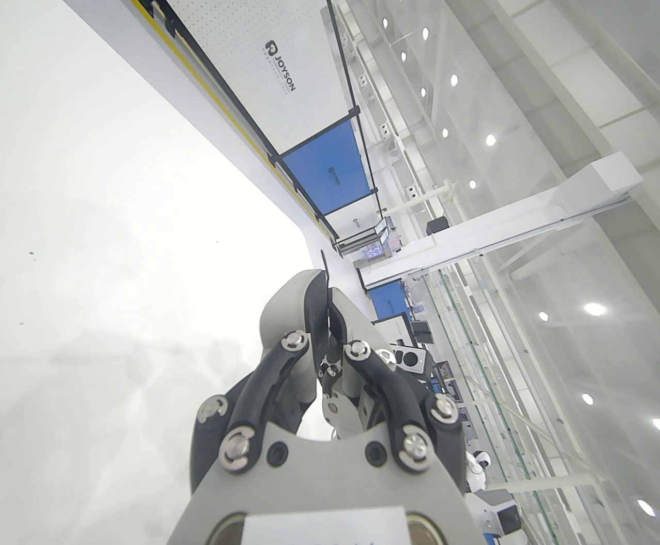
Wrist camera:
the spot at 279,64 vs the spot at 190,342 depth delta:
1.2 m.
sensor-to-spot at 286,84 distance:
1.6 m.
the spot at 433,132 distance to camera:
4.6 m.
